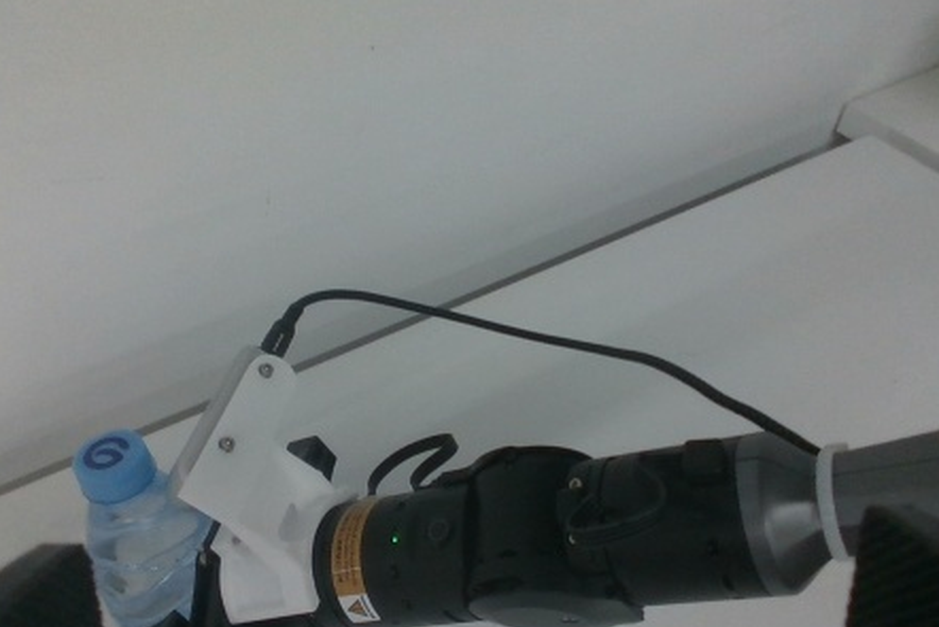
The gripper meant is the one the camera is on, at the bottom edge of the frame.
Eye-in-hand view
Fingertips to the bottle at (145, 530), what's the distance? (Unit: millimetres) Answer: ~340 millimetres
